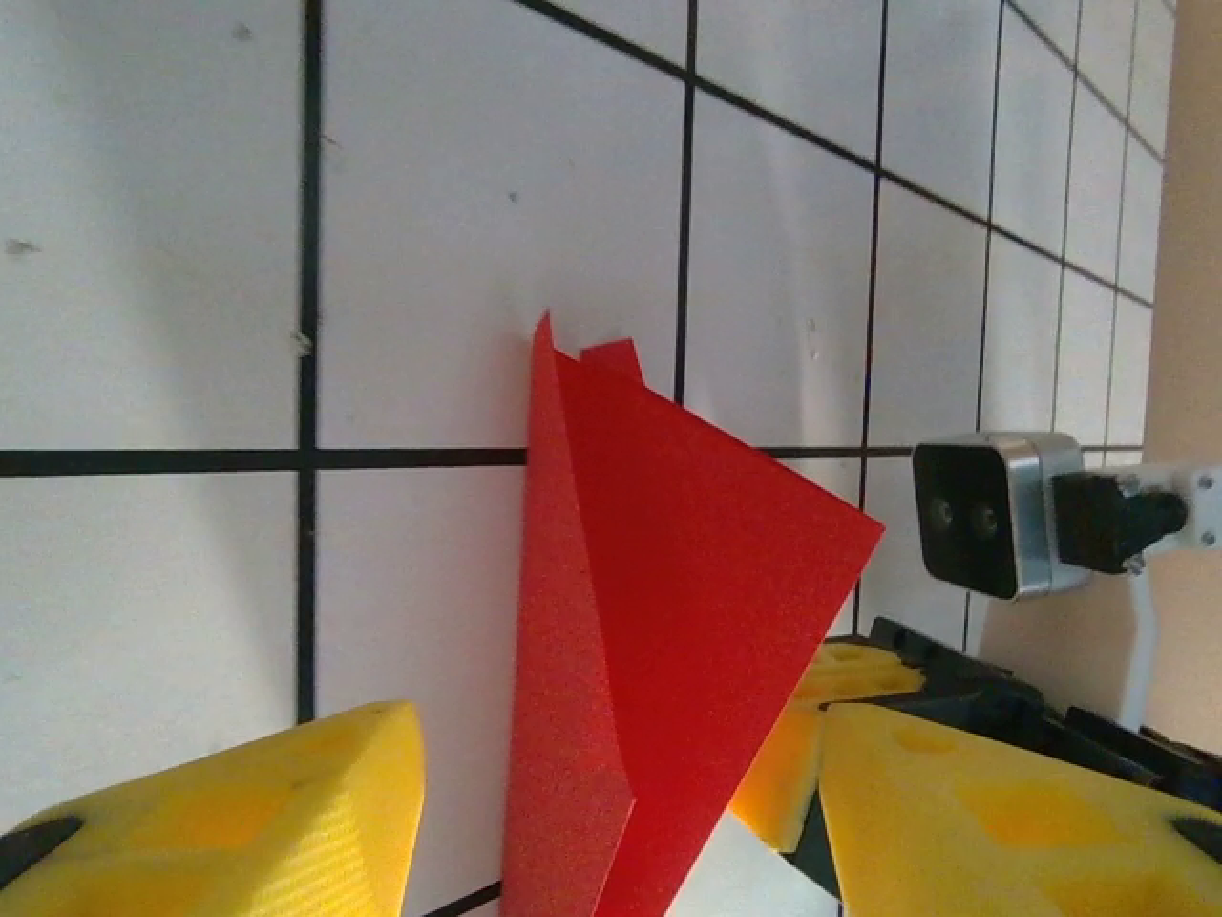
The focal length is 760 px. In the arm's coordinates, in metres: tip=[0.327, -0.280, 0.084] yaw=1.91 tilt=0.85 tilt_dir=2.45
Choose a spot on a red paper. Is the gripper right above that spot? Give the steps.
Red paper: pixel (655, 505)
Going straight down, the gripper lands at: (353, 623)
Gap right in the picture ≈ 0.054 m
Gap up in the picture ≈ 0.021 m
Picture right, in the arm's axes = (cos(yaw), sin(yaw)) = (cos(1.91), sin(1.91)) = (-0.333, 0.943)
Picture up, in the arm's axes = (-sin(yaw), cos(yaw)) = (-0.943, -0.333)
Move = gap right · picture right + gap up · picture up = 0.054 · (-0.333, 0.943) + 0.021 · (-0.943, -0.333) = (-0.038, 0.044) m
Goal = tip + move = (0.327, -0.280) + (-0.038, 0.044) = (0.289, -0.236) m
Distance to move = √((-0.038)² + 0.044²) = 0.058 m
Lined up (within 0.02 m)? 0.058 ≥ 0.02, so no
